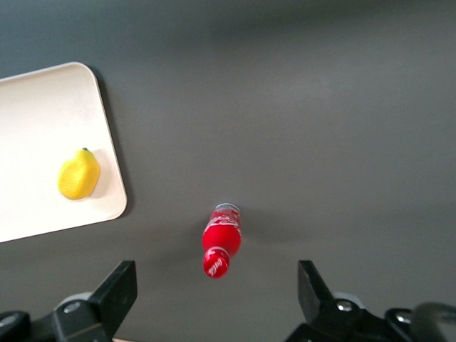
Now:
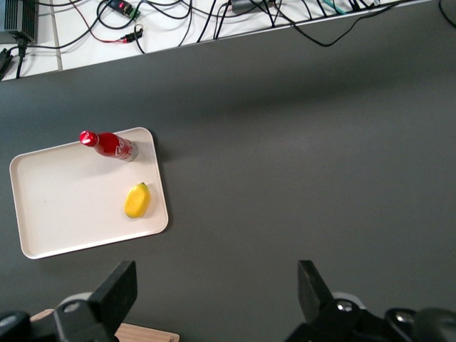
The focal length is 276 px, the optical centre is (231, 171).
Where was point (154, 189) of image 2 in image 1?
[104, 156]
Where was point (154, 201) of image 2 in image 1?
[106, 173]
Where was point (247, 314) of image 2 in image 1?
[239, 321]
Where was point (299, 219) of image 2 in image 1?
[314, 199]
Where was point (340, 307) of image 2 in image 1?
on the gripper
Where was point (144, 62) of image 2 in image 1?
out of view
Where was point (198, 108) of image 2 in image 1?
[164, 31]
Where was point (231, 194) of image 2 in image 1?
[217, 163]
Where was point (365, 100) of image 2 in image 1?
[426, 17]
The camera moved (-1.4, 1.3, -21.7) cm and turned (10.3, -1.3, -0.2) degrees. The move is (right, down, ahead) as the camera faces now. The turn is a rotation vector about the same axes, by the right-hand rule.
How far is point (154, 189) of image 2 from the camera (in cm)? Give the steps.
Match in image 1: (104, 156)
Lens distortion: small
With the camera's turn undone = (104, 156) rotated by (-10.3, 1.3, 0.2) degrees = (111, 205)
Shift in x = 111 - 154 = -43 px
Pixels from centre = 111 - 231 = -120 px
Depth = (focal length · move right - pixels from centre · move ahead) / shift = (276 · (-1.4) - (-120) · (-21.7)) / (-43) = (-386.4 - 2604) / (-43) = -2990.4 / (-43) = 69.5 cm
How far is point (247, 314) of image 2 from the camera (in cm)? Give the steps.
Match in image 1: (239, 321)
Lens distortion: small
With the camera's turn undone = (239, 321) rotated by (-10.3, 1.3, 0.2) degrees = (246, 393)
Shift in y = 393 - 314 = 79 px
Pixels from centre = 393 - 171 = 222 px
Depth = (focal length · move down - pixels from centre · move ahead) / shift = (276 · 1.3 - 222 · (-21.7)) / 79 = (358.8 - (-4817.4)) / 79 = 5176.2 / 79 = 65.5 cm
